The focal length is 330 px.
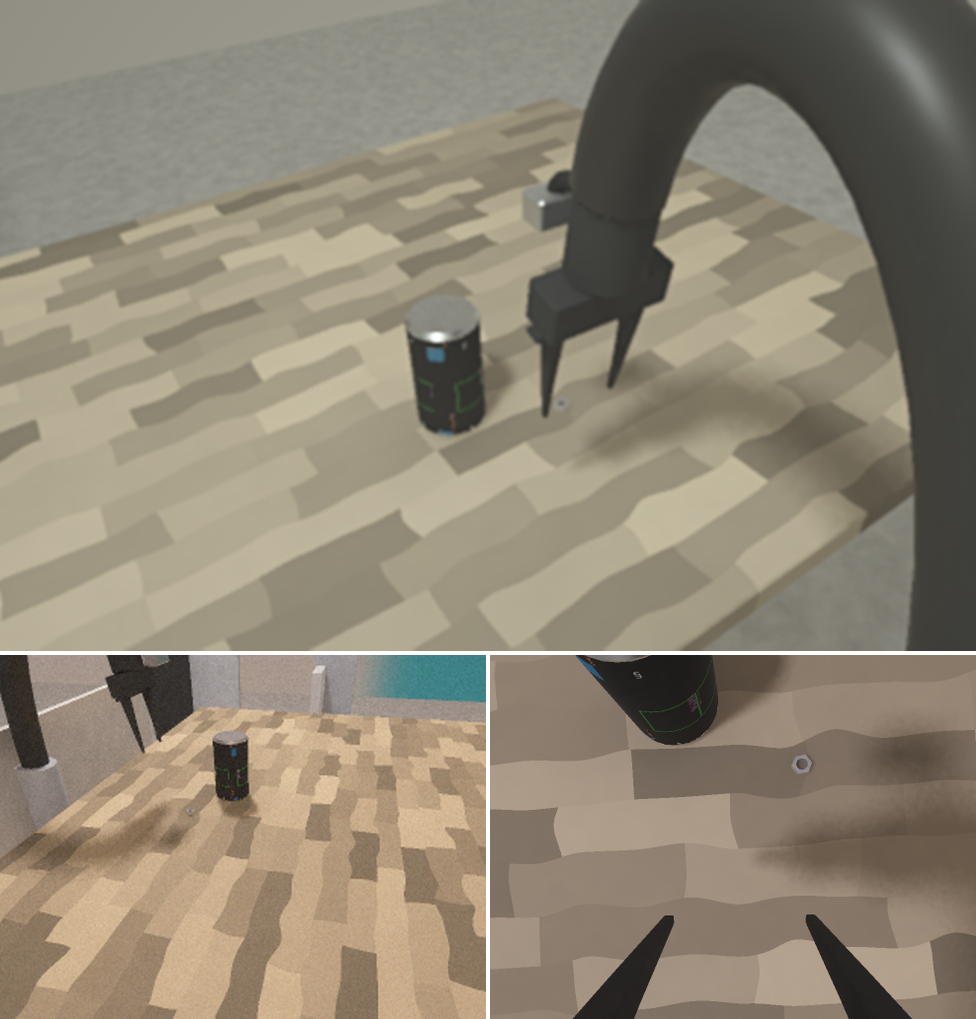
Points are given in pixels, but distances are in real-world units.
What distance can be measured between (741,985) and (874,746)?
206 mm

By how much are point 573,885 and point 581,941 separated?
43mm

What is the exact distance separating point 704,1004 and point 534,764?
224mm

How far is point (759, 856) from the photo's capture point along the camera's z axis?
0.25 metres

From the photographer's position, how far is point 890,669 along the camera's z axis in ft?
0.81

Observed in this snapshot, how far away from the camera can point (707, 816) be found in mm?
247

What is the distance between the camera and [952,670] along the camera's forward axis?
0.25m

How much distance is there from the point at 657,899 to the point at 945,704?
0.857 feet

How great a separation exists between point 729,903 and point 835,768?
0.423 feet

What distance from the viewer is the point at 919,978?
24.2cm

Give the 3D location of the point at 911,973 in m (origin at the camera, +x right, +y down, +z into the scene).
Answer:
(0.132, 0.101, 0.243)

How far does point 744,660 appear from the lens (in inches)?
9.80

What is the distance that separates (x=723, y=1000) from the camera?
0.24 m

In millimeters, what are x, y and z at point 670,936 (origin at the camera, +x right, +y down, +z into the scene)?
(-47, 75, 246)

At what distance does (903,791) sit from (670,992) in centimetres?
23.1

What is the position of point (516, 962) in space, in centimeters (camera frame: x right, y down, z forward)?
(-16.4, 9.6, 24.8)

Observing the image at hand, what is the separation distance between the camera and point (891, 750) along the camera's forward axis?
0.806ft

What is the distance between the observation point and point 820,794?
24.6 centimetres
